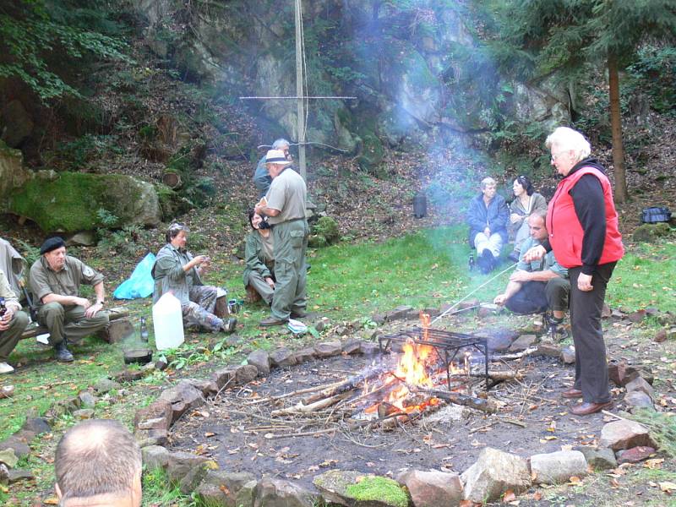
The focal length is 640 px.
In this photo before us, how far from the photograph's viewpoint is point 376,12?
16734 mm

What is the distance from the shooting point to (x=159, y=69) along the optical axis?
1551 cm

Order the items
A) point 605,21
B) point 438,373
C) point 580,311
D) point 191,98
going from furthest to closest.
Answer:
point 191,98, point 605,21, point 438,373, point 580,311

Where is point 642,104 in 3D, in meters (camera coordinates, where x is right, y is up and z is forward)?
(7.76, 3.80, 16.25)

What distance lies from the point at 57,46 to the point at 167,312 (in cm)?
885

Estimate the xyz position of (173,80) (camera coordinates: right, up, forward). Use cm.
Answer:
(-408, 429, 1581)

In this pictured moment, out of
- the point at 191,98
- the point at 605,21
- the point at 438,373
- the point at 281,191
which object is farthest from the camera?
the point at 191,98

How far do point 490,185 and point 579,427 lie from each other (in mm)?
5594

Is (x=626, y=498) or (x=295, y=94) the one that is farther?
(x=295, y=94)

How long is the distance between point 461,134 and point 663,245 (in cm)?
847

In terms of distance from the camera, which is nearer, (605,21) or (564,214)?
(564,214)

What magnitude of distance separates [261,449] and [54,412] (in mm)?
1761

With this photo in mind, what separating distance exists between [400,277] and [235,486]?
6.20m

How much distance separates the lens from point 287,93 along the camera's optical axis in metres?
16.1

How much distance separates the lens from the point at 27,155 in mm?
13445

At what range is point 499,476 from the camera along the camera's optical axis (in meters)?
3.26

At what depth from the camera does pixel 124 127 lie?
1439 cm

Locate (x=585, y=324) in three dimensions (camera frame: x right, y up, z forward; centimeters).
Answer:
(165, -47, 426)

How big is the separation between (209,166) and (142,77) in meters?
2.77

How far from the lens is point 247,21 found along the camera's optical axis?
645 inches

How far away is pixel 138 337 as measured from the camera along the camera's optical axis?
23.4 feet

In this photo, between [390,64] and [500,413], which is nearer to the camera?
[500,413]

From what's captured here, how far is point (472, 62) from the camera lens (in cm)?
1401
